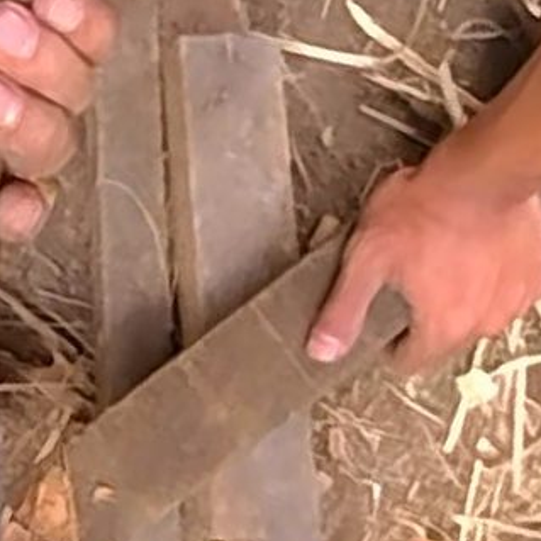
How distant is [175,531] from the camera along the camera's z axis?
60.7 centimetres

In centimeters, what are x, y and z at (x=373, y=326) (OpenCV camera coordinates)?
(5.1, 2.8, 59.5)

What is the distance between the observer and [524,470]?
2.299 ft

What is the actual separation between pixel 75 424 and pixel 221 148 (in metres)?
0.18

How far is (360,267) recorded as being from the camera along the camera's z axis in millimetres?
576

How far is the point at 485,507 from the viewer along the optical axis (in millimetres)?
689

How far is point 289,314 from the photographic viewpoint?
577mm

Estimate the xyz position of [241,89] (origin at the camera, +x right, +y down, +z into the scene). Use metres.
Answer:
(-0.016, -0.099, 0.638)

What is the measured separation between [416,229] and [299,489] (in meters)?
0.14

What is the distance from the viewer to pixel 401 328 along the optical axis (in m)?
0.60

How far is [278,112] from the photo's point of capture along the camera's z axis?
64.3cm

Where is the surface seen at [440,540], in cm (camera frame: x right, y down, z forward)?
(9.6, 15.5, 68.4)

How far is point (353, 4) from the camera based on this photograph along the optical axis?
750 millimetres

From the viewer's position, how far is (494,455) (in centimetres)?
69.7
